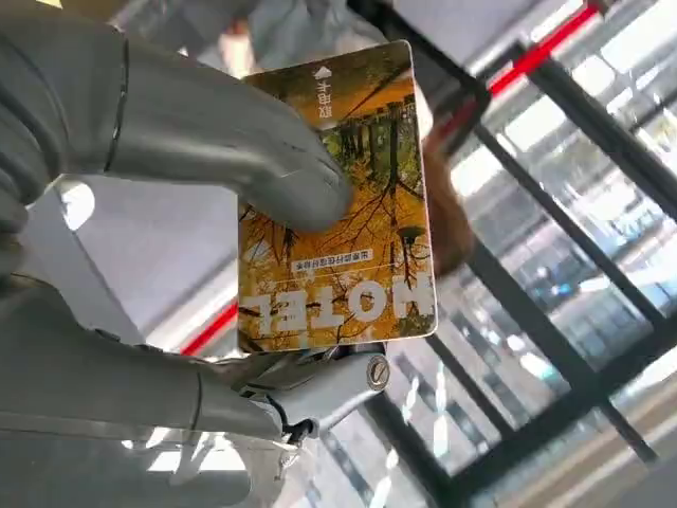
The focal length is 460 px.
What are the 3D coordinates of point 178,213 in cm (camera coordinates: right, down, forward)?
(-89.5, -22.7, 255.9)

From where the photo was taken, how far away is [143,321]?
3.361m

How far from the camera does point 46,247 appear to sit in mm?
1370

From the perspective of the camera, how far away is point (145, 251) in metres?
2.658

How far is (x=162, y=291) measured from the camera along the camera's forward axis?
3197 millimetres

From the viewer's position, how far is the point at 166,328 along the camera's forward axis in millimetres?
3620

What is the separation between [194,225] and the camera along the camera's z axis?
2776 millimetres

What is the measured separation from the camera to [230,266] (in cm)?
352.8

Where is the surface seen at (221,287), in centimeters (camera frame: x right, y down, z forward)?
(-90.3, 25.9, 354.3)

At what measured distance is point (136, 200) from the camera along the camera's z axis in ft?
7.376
